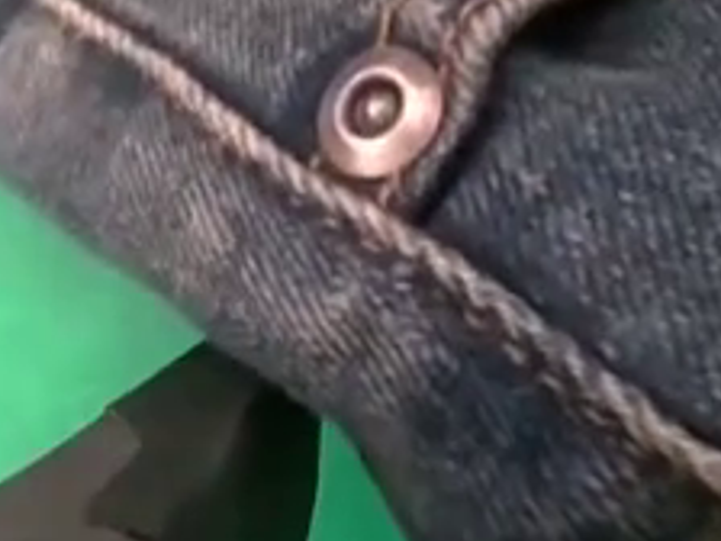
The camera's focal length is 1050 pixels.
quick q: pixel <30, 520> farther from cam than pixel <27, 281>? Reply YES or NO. NO
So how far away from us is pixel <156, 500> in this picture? 0.06 m
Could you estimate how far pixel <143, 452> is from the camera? 0.07 m
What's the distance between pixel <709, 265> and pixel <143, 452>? 0.04 m
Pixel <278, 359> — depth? 0.08 m
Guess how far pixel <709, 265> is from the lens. 0.07 m
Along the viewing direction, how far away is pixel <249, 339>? 0.08 m
